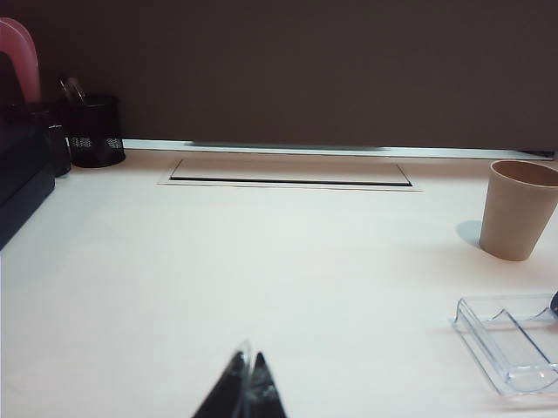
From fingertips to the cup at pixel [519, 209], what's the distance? About 0.383 m from the cup at pixel [519, 209].
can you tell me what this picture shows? a white desk with a brown paper cup and a clear plastic tray on the right, a black mesh pen holder and other dark items on the left, and a dark gripper tip at the bottom.
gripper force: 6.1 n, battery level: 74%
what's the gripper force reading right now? the gripper force is 6.1 n.
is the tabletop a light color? yes, the tabletop is white.
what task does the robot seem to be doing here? maybe reaching for something on a desk
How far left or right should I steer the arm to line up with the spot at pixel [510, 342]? 0.186 m right or so.
